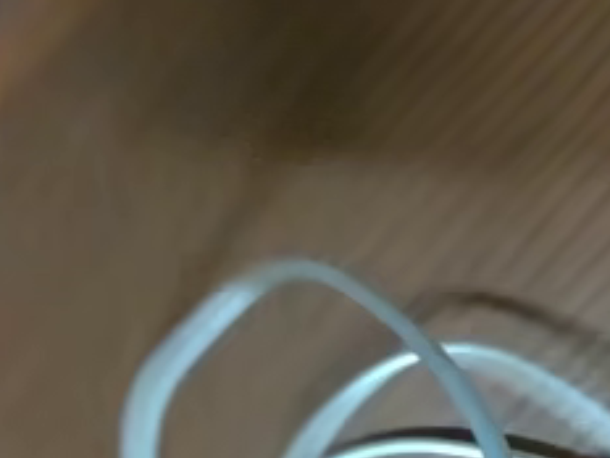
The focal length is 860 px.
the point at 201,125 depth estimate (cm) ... 17.9
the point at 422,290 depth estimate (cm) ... 17.2
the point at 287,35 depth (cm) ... 17.3
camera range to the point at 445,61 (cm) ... 16.6
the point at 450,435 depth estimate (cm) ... 17.4
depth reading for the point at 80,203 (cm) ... 18.7
